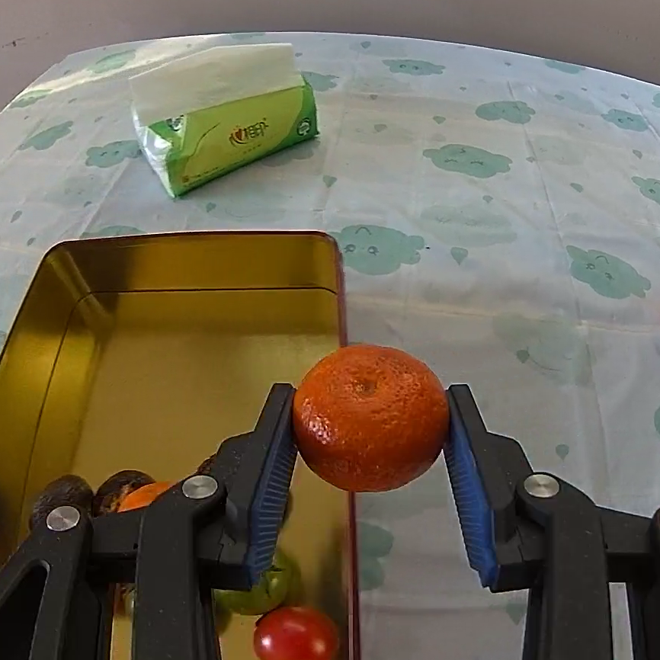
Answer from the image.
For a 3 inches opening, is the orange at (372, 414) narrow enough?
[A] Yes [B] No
[A]
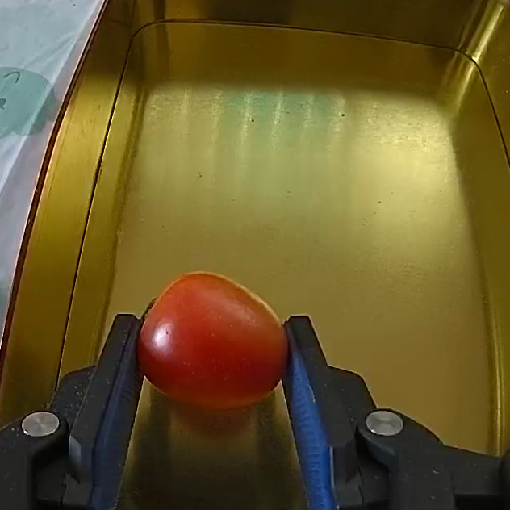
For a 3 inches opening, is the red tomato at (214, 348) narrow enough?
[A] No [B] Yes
[B]
